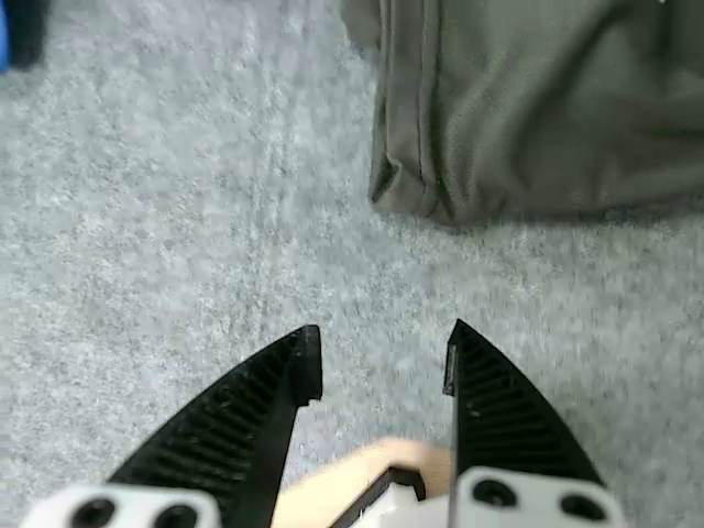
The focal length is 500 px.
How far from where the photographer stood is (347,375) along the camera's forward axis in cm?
20.5

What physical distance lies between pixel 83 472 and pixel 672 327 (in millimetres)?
255

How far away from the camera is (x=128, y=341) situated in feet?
0.70

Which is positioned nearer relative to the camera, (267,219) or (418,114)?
(418,114)

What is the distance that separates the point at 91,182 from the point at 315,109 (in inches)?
3.71

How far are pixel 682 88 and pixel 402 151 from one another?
9.0 cm

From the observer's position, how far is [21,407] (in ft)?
0.74

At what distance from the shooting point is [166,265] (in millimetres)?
204

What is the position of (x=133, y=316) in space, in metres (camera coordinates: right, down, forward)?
(-0.086, 0.025, 0.211)

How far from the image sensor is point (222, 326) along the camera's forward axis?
8.15 inches

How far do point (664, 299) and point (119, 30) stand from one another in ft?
0.74

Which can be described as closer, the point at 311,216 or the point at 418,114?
the point at 418,114

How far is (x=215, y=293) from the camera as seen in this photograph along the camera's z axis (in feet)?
0.67

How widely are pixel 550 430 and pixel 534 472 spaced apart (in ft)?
0.04

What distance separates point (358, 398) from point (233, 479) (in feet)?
0.43

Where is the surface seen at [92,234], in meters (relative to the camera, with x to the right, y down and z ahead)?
(-0.100, -0.009, 0.205)

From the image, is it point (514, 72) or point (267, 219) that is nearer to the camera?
point (514, 72)

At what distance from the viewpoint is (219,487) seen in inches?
3.11

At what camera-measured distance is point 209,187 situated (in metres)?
0.20

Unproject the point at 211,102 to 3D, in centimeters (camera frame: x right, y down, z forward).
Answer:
(-4.7, -5.8, 18.9)

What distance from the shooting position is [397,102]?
0.542 feet
